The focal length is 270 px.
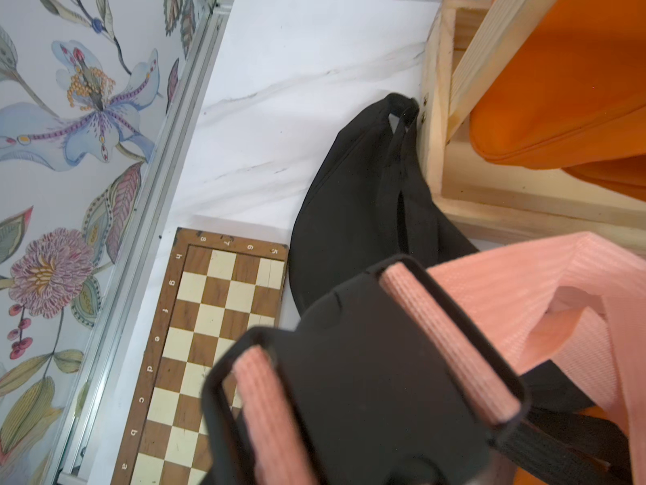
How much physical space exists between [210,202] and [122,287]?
16.4cm

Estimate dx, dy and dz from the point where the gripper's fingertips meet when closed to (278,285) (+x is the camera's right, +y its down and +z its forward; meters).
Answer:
(-0.035, -0.010, 0.163)

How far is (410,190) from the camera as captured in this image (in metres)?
0.249

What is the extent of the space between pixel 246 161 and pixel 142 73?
185 millimetres

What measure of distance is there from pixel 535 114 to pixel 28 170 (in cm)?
44.0

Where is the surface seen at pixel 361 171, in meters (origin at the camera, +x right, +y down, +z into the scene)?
(0.038, -0.067, 0.281)

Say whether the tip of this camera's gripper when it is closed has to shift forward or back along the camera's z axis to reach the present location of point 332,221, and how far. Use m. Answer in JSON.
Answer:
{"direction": "forward", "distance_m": 0.184}

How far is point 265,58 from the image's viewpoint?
35.3 cm

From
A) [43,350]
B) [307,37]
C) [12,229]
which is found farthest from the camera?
[307,37]

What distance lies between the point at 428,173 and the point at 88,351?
437 mm

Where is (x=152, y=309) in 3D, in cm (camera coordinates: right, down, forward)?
(-18.6, 6.8, 28.0)

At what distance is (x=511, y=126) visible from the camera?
24.5cm

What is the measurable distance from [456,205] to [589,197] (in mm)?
167

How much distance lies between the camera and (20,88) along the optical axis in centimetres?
20.9

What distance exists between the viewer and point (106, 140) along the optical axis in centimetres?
30.1

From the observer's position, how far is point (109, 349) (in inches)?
12.16

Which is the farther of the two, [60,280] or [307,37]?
[307,37]

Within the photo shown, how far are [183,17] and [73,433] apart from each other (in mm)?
541

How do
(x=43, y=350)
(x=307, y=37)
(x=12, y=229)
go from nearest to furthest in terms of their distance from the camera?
1. (x=12, y=229)
2. (x=43, y=350)
3. (x=307, y=37)

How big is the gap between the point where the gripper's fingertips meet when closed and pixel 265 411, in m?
0.046

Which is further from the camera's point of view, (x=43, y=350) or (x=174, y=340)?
(x=43, y=350)

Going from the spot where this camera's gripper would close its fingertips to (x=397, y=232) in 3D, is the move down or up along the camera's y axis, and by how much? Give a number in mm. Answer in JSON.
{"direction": "up", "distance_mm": 57}

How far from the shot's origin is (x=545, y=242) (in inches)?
3.34

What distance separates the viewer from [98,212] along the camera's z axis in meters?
0.308

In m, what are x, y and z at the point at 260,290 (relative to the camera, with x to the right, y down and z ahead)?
(-0.061, 0.043, 0.259)

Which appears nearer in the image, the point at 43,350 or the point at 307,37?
the point at 43,350

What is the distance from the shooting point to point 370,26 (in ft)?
1.197
